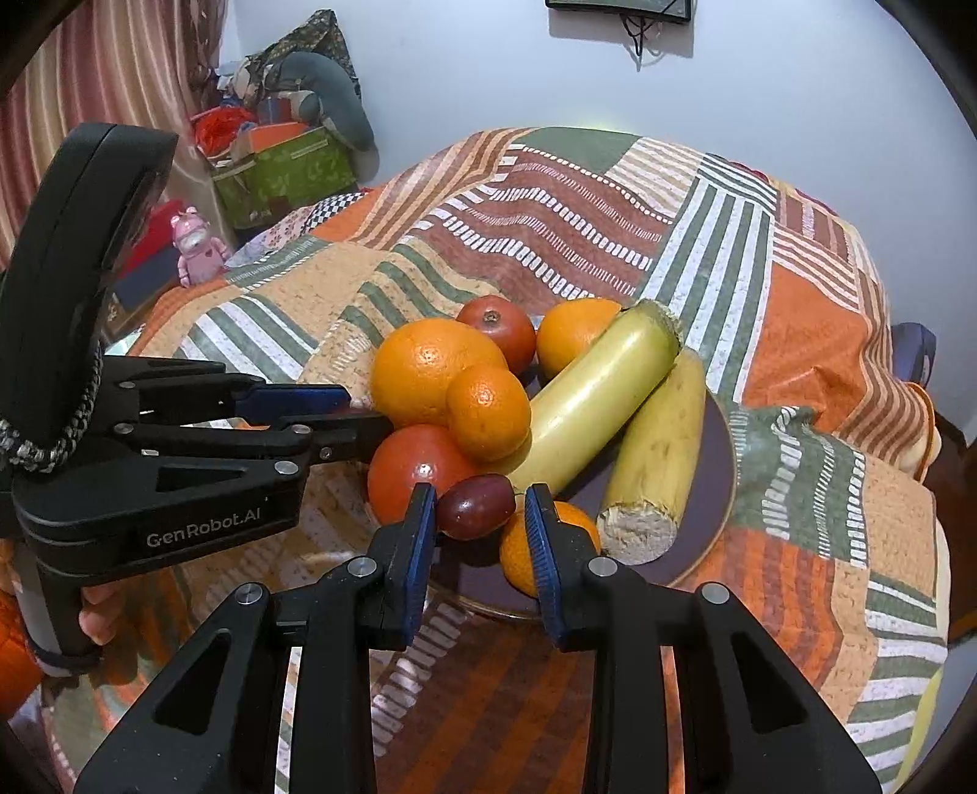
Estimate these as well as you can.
What's the grasp width for the small orange fruit at (x=490, y=415)? No need to be exact. Reply in plain English.
It's about 3 centimetres across.
Which is further off, the dark plate or the green box? Reply in plain English.
The green box lies farther out.
